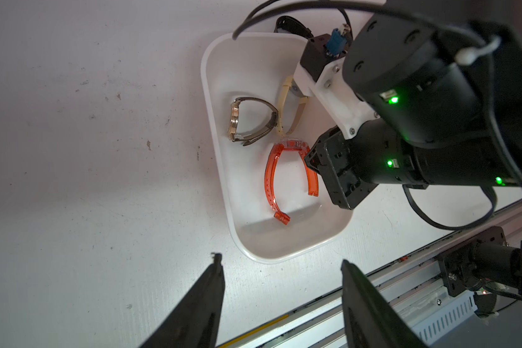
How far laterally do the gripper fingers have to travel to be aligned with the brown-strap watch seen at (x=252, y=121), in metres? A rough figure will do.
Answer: Left by 0.04m.
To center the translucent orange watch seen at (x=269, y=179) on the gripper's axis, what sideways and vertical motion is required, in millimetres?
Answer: Left by 15mm, then down by 64mm.
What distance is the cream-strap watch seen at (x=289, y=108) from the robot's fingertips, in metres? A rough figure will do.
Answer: 0.26m.
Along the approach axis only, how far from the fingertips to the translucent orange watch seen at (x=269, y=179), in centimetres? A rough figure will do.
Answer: 18cm.
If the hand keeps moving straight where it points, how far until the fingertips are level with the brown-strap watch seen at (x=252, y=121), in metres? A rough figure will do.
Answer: 0.23m.
